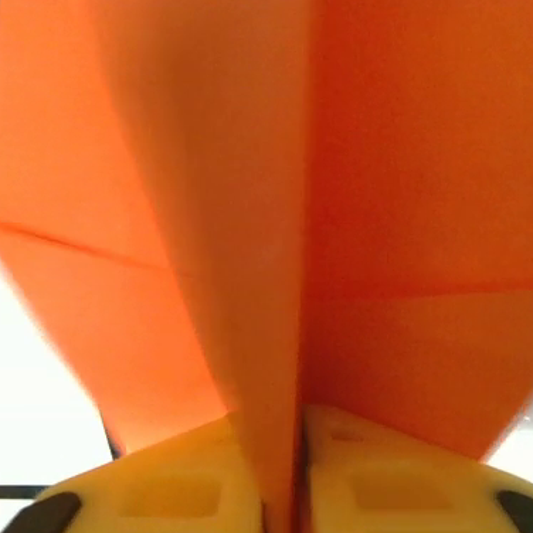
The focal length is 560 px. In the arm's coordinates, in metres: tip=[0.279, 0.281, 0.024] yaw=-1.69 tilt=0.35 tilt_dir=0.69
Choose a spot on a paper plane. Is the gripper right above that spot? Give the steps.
Paper plane: pixel (304, 167)
Where the gripper would land: (303, 394)
Offset right in the image ≈ 0.002 m
Offset up in the image ≈ 0.044 m
Image right, in the arm's axes = (cos(yaw), sin(yaw)) = (cos(-1.69), sin(-1.69)) = (-0.119, -0.993)
Image up, in the arm's axes = (-sin(yaw), cos(yaw)) = (0.993, -0.119)
Move = offset right * image right + offset up * image up = 0.002 * (-0.119, -0.993) + 0.044 * (0.993, -0.119) = (0.043, -0.007) m
Target = tip + move = (0.279, 0.281) + (0.043, -0.007) = (0.322, 0.274) m
Length of the move = sqrt(0.043^2 + (-0.007)^2) = 0.044 m
Lined up (within 0.02 m)? 0.044 >= 0.02, so no
